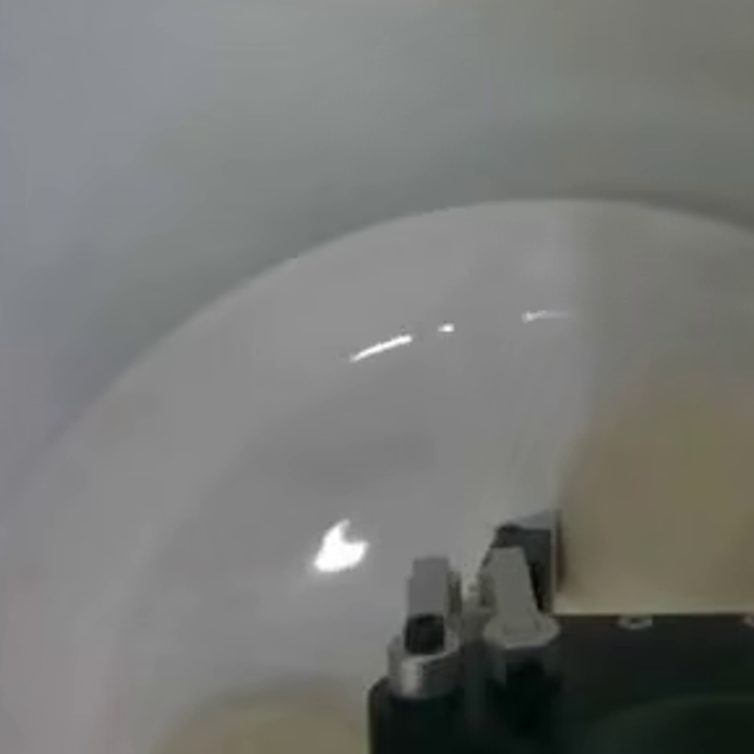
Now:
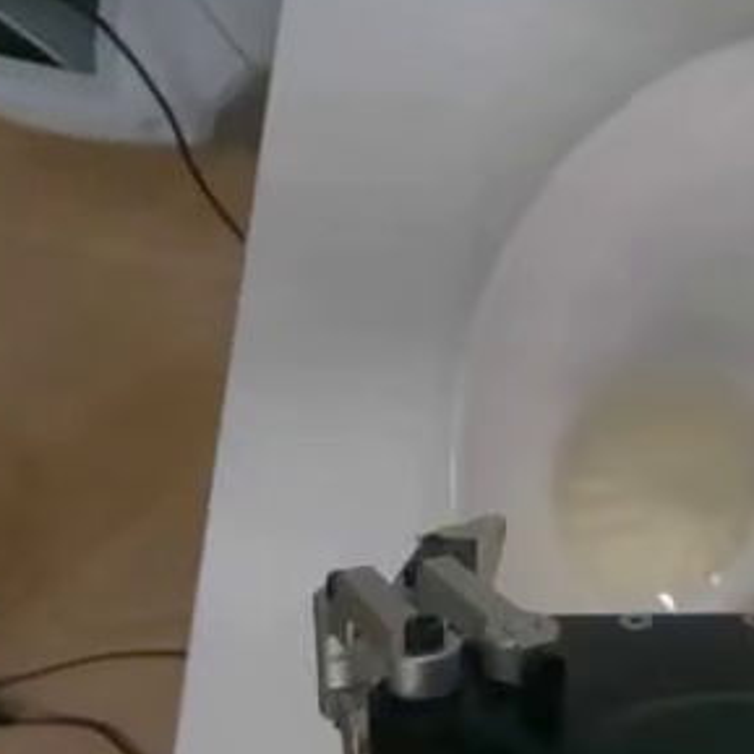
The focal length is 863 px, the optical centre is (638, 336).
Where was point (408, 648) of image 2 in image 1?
on the gripper
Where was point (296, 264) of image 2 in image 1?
out of view
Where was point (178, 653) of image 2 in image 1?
out of view
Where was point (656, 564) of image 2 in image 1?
out of view
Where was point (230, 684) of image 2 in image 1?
out of view
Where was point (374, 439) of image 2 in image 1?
out of view
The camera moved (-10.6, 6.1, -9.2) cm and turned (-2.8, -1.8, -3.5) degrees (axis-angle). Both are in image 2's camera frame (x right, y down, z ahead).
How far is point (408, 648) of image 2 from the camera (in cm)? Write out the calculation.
Match in image 1: it moves with the camera, so can't triangulate
Depth by eye ~ 14.9 cm
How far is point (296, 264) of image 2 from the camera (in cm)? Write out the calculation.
Match in image 1: out of view, so can't triangulate
Depth by eye ~ 31.6 cm
